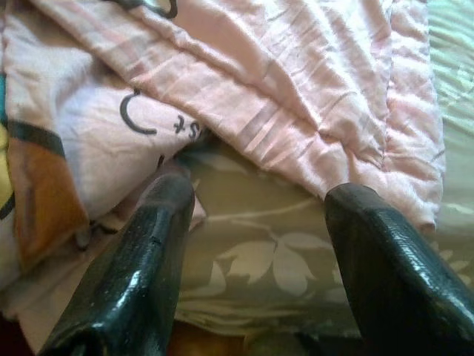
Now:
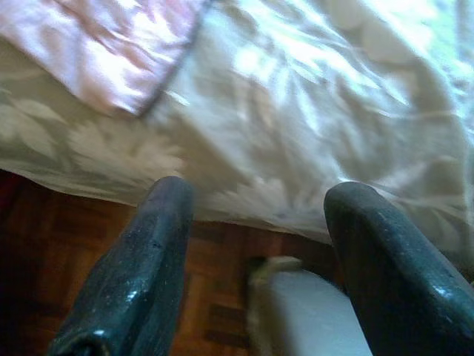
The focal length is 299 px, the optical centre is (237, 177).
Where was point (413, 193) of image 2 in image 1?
out of view
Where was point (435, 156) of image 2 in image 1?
out of view
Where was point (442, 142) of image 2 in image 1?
out of view
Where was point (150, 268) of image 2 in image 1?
on the gripper
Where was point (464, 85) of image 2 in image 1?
out of view
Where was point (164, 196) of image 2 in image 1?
on the gripper
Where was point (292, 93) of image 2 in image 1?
out of view
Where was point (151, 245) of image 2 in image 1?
on the gripper
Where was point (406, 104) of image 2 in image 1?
out of view
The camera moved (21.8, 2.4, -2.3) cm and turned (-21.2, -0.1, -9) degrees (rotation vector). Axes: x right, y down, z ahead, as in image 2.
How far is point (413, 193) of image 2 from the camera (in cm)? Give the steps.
Same point in image 1: out of view, so can't triangulate
Depth ~ 26.0 cm
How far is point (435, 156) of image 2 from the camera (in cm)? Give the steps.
Same point in image 1: out of view, so can't triangulate
Depth ~ 25.1 cm
